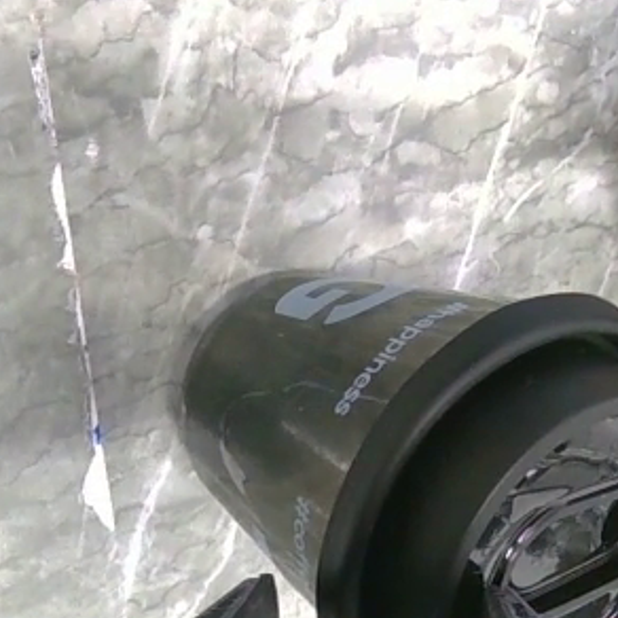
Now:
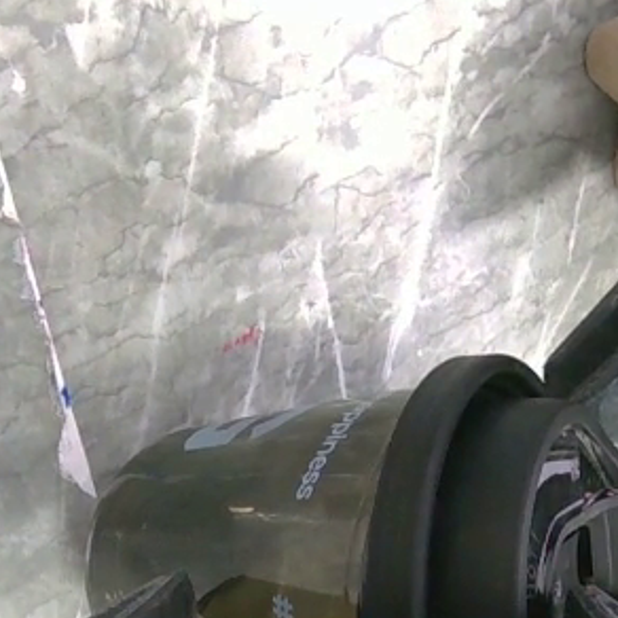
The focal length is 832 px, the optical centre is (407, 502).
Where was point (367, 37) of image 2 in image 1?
[419, 123]
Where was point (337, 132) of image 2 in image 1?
[380, 208]
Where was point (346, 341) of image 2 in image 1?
hidden
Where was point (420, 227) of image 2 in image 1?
hidden
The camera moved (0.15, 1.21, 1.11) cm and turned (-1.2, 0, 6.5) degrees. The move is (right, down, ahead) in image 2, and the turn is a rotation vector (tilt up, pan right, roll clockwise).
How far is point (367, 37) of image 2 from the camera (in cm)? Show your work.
Match in image 1: (419, 123)
Lens distortion: small
Corrected for the turn = (419, 123) rotated by (1.2, 0, -6.5) degrees = (375, 103)
Parallax in y = 103 - 37 = 66 px
Pixels from centre = 103 - 502 = -399 px
Depth = (focal length × move down - pixels from centre × move ahead) / parallax = (832 × 1.21 - (-399) × 1.11) / 66 = (1006.72 - (-442.89)) / 66 = 1449.61 / 66 = 22.0 cm
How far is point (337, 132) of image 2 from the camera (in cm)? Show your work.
Match in image 1: (380, 208)
Lens distortion: small
Corrected for the turn = (380, 208) rotated by (1.2, 0, -6.5) degrees = (345, 193)
Parallax in y = 193 - 132 = 61 px
Pixels from centre = 193 - 502 = -309 px
Depth = (focal length × move down - pixels from centre × move ahead) / parallax = (832 × 1.21 - (-309) × 1.11) / 61 = (1006.72 - (-342.99)) / 61 = 1349.71 / 61 = 22.1 cm
